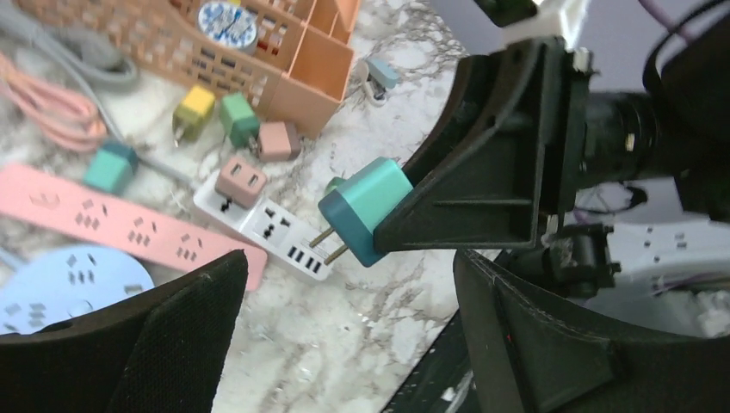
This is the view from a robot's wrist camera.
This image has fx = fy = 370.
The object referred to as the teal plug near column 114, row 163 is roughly 4.7 cm long.
